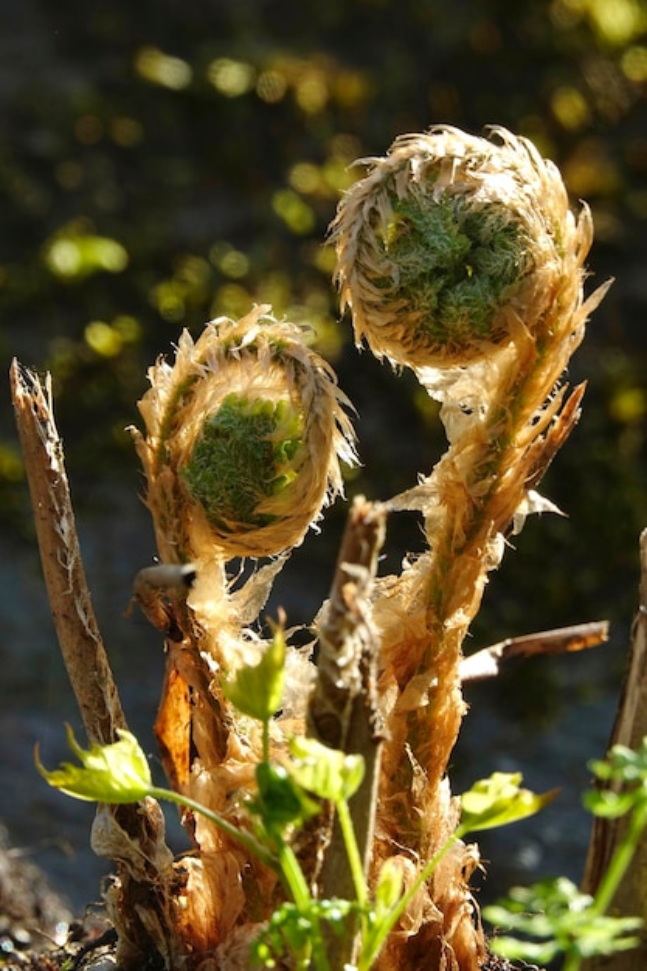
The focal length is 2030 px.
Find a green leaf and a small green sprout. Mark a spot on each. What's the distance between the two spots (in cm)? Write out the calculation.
Green leaf: pixel (557, 923), depth ≈ 29.1 cm
Small green sprout: pixel (103, 771), depth ≈ 32.0 cm
Gap in the image plane ≈ 7.1 cm
Depth gap = 32.0 - 29.1 = 2.9 cm
Straight-line distance = √(gap in the image plane² + depth gap²) = √(7.1² + 2.9²) = 7.7 cm
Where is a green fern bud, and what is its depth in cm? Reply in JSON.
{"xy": [455, 248], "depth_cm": 36.2}
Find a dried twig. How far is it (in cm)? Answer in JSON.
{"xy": [93, 686], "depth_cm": 38.5}
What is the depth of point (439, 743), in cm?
39.7
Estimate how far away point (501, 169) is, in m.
0.369
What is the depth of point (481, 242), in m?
0.364
